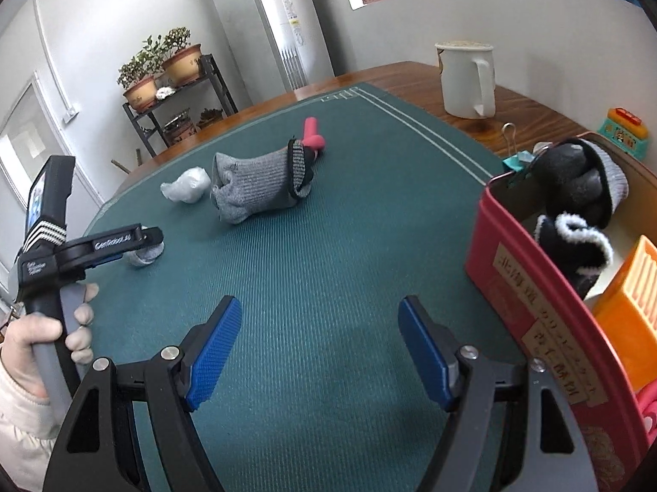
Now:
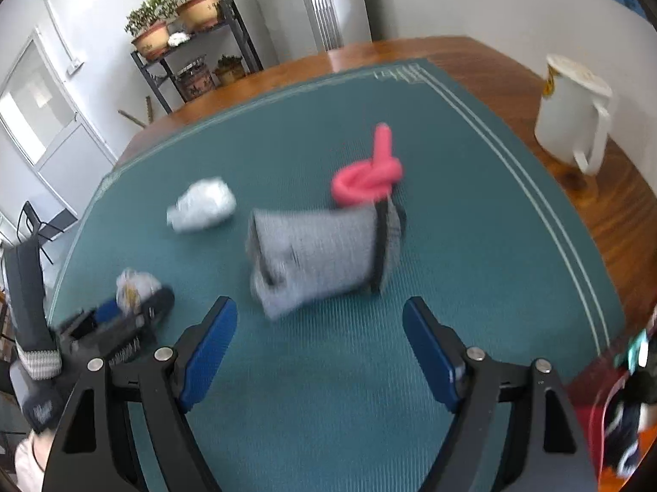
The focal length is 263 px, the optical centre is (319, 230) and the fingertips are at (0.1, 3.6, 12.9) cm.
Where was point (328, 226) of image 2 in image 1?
[260, 158]
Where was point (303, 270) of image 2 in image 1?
[242, 177]
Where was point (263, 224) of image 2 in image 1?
[220, 156]
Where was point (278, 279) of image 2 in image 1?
[226, 181]
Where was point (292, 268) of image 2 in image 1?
[235, 174]
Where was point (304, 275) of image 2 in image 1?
[243, 180]
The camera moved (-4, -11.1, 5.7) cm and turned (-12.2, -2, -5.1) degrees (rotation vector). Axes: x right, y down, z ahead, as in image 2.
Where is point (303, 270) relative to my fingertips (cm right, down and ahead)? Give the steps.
Same point in image 1: (242, 177)
Lens distortion: small
Corrected for the turn = (242, 177) rotated by (12.2, 2, 5.1) degrees = (255, 109)
Shift in y = 109 − 270 = -161 px
Pixels from centre = 109 − 230 = -121 px
Depth = (focal length × move down − pixels from centre × move ahead) ÷ shift = (263 × (-11.1) − (-121) × 5.7) ÷ (-161) = (-2919.3 − (-689.7)) ÷ (-161) = -2229.6 ÷ (-161) = 13.8 cm
Right of the camera = (x − centre x) × depth ÷ focal length = (303 − 319) × 13.8 ÷ 263 = -0.8 cm
Down from the camera = (y − centre y) × depth ÷ focal length = (270 − 230) × 13.8 ÷ 263 = 2.1 cm
Offset = (right, down, depth) − fingertips = (-0.8, 2.1, 13.8) − (0.1, 3.6, 12.9) = (-0.9, -1.5, 0.9) cm
Would closing now pinch that exact spot? maybe
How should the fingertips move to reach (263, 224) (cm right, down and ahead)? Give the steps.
Same point in image 1: (220, 156)
Lens distortion: too large to triangulate
Estimated depth ≈ 13.7 cm
Right of the camera = (x − centre x) × depth ÷ focal length = (263 − 319) × 13.7 ÷ 263 = -2.9 cm
Down from the camera = (y − centre y) × depth ÷ focal length = (224 − 230) × 13.7 ÷ 263 = -0.3 cm
Offset = (right, down, depth) − fingertips = (-2.9, -0.3, 13.7) − (0.1, 3.6, 12.9) = (-3.0, -3.9, 0.8) cm
Would closing now pinch that exact spot? no
